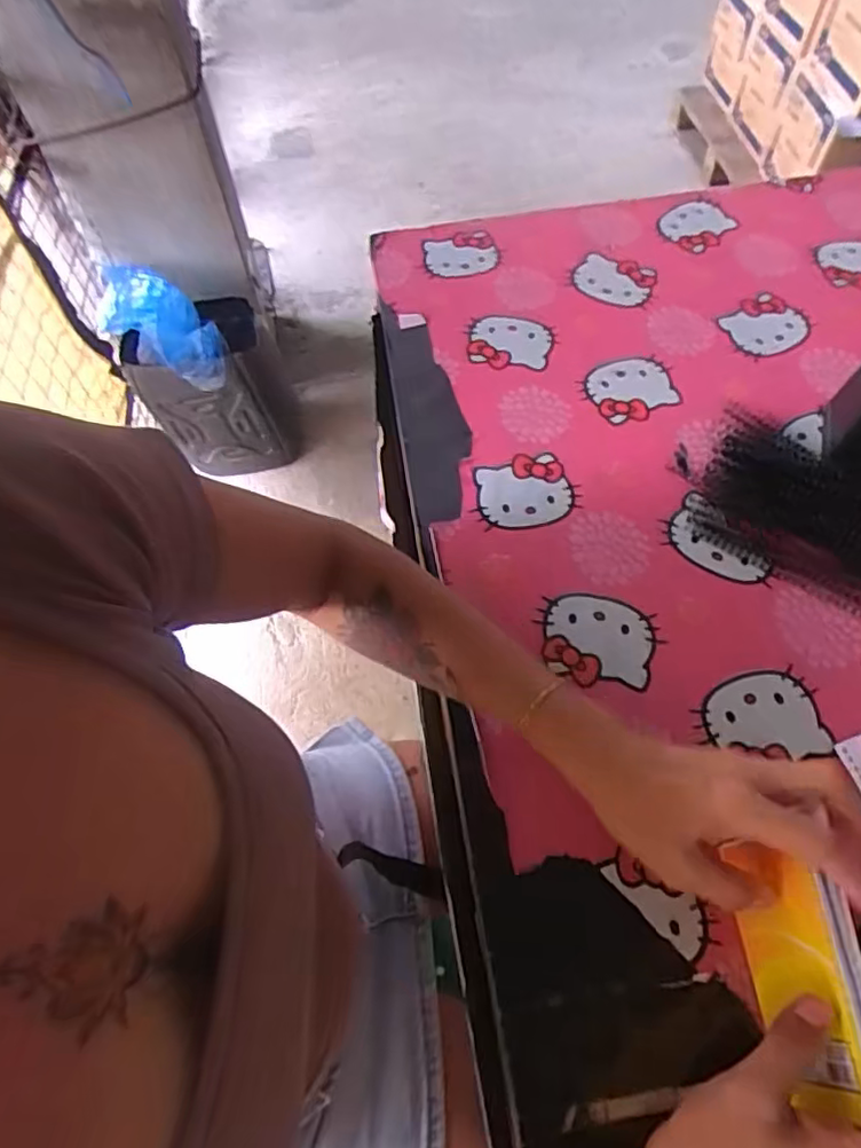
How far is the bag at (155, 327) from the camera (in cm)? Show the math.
Edges: (101, 297), (226, 354)
Physical size ≈ 27.1 cm
Size in pixels = √((226 - 101)² + (354 - 297)²) = 137 px
Focal length ≈ 690 px
Distance from the camera = focal length · physical size / size in pixels = 690 · 27.1 / 137 = 136.5 cm
